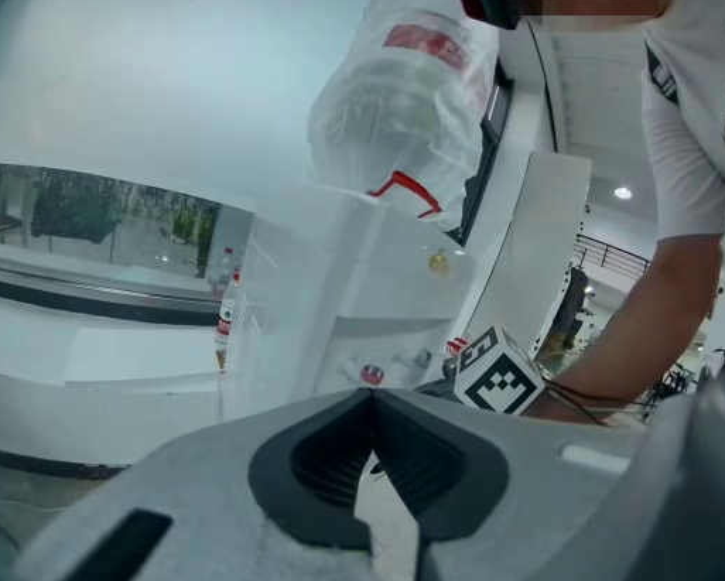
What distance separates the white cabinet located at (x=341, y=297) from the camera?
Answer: about 17.4 cm
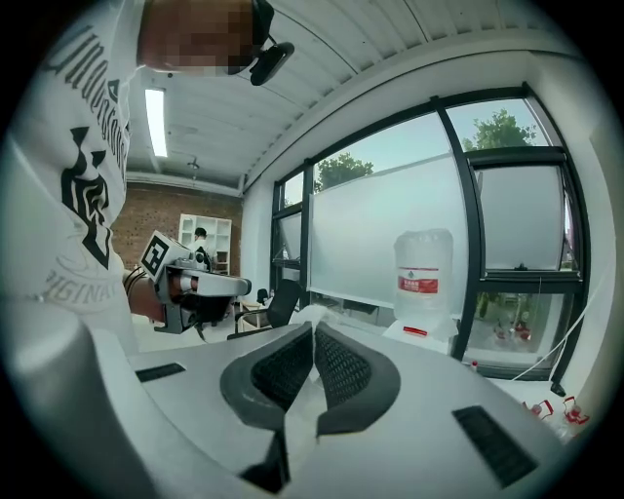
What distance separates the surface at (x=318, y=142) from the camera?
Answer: about 161.4 cm
